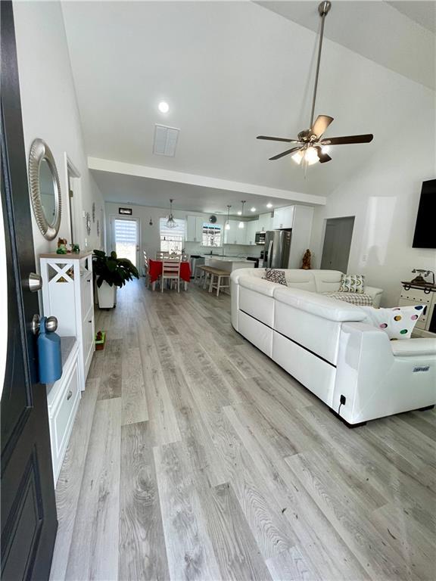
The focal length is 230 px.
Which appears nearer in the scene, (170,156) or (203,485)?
(203,485)

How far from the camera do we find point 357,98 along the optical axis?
3.46 metres

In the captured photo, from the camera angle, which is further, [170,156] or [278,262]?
[278,262]

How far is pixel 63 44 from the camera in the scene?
7.66 ft

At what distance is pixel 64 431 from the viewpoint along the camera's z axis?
4.30ft

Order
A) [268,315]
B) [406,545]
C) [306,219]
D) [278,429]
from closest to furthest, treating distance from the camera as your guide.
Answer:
[406,545]
[278,429]
[268,315]
[306,219]

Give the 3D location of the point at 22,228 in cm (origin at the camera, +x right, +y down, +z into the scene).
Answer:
(-53, -17, 63)

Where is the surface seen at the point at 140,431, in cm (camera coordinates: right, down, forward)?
(-51, 92, 152)

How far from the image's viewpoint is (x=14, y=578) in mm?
531

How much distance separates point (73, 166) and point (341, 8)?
3.20 metres

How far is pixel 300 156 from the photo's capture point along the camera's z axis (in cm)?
265

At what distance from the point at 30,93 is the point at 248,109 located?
2829 mm

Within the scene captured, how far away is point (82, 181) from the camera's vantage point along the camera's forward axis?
3.28 meters

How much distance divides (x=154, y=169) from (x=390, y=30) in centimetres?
360

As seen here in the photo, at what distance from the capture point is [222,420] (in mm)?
1656

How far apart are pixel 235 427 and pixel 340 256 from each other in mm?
5364

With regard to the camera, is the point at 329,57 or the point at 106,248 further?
the point at 106,248

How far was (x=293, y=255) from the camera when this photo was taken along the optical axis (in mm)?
6309

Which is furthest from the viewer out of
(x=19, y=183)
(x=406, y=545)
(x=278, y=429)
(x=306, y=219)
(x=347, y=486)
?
(x=306, y=219)

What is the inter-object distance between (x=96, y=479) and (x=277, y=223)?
665 centimetres

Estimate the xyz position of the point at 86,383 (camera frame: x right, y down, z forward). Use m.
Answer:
(-1.12, 0.79, 1.99)

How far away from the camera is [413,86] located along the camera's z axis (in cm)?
350

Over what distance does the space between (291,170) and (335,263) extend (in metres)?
2.56
